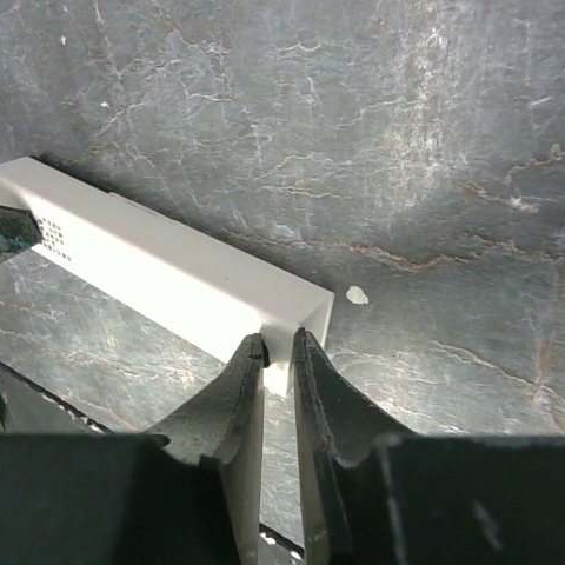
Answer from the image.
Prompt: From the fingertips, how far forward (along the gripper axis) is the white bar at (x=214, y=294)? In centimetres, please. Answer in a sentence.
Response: The approach-axis offset between the TCP and the white bar at (x=214, y=294) is 1.3 cm.

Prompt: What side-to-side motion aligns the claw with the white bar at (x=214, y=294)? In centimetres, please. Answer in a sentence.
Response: The sideways correction needed to align the end effector with the white bar at (x=214, y=294) is 1.9 cm left.

